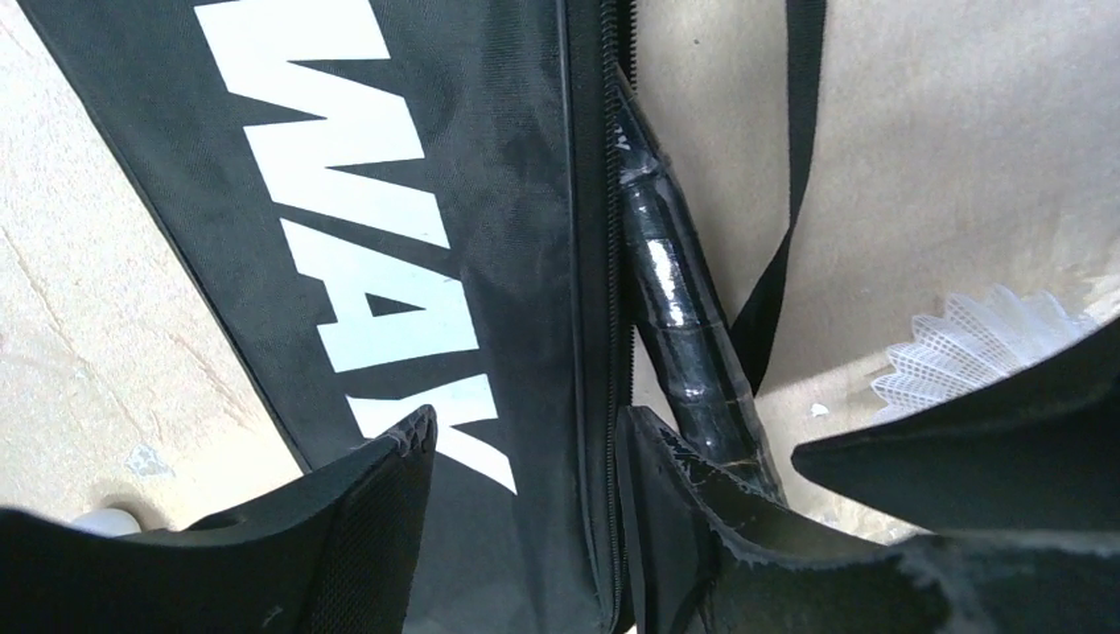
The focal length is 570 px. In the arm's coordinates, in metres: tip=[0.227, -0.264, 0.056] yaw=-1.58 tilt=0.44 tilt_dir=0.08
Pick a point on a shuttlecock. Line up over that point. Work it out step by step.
Shuttlecock: at (993, 337)
Spot straight below the gripper: (545, 376)
Error right in the picture: about 0.143 m
Error up in the picture: about 0.006 m
Picture right, in the arm's axes = (cos(yaw), sin(yaw)) = (cos(-1.58), sin(-1.58)) = (-0.009, -1.000)
Picture up, in the arm's axes = (-sin(yaw), cos(yaw)) = (1.000, -0.009)
Move = error right * picture right + error up * picture up = 0.143 * (-0.009, -1.000) + 0.006 * (1.000, -0.009) = (0.005, -0.143) m
Goal = tip + move = (0.227, -0.264) + (0.005, -0.143) = (0.232, -0.407) m
Length of the move = sqrt(0.005^2 + (-0.143)^2) = 0.143 m
Lined up before moving (within 0.02 m)? 0.143 >= 0.02, so no
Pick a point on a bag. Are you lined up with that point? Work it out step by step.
Bag: at (359, 144)
Spot straight below the gripper: (545, 376)
Error right in the picture: about -0.051 m
Error up in the picture: about 0.065 m
Picture right, in the arm's axes = (cos(yaw), sin(yaw)) = (cos(-1.58), sin(-1.58)) = (-0.009, -1.000)
Picture up, in the arm's axes = (-sin(yaw), cos(yaw)) = (1.000, -0.009)
Move = error right * picture right + error up * picture up = -0.051 * (-0.009, -1.000) + 0.065 * (1.000, -0.009) = (0.065, 0.050) m
Goal = tip + move = (0.227, -0.264) + (0.065, 0.050) = (0.292, -0.214) m
Length of the move = sqrt(0.065^2 + 0.050^2) = 0.082 m
Lined up (within 0.02 m)? 0.082 >= 0.02, so no
